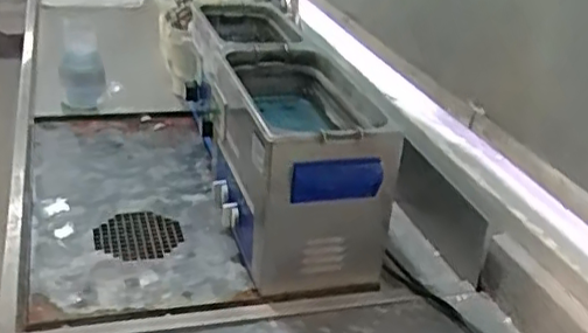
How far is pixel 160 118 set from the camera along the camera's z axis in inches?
45.76

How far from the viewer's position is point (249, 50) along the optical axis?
957 millimetres

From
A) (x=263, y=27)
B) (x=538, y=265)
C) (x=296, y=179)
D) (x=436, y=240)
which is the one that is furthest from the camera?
(x=263, y=27)

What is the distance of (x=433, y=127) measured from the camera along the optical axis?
1064 mm

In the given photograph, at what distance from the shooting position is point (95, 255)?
2.878 ft

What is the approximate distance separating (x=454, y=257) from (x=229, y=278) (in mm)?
353

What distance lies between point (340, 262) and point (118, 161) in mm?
417

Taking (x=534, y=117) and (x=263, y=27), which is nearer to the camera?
(x=534, y=117)

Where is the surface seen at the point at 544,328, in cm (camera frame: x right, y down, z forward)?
(28.3, 18.4, 81.4)

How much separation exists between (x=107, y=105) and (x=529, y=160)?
2.205 feet

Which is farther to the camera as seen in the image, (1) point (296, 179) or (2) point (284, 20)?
(2) point (284, 20)

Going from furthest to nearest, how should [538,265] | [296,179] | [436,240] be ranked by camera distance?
[436,240] → [538,265] → [296,179]

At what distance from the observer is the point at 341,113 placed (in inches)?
37.06

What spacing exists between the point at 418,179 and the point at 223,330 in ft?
1.385

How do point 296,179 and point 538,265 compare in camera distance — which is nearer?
point 296,179

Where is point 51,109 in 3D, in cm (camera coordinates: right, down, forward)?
(-39.7, -9.4, 115.2)

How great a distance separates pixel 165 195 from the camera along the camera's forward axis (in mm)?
1005

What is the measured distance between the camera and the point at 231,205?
89.5 cm

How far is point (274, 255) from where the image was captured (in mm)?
853

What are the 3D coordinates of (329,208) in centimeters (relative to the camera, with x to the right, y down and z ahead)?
(4.2, 4.9, 83.6)

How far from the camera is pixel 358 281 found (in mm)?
872

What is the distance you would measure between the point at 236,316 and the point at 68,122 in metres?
0.481

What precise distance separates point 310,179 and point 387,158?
93 mm
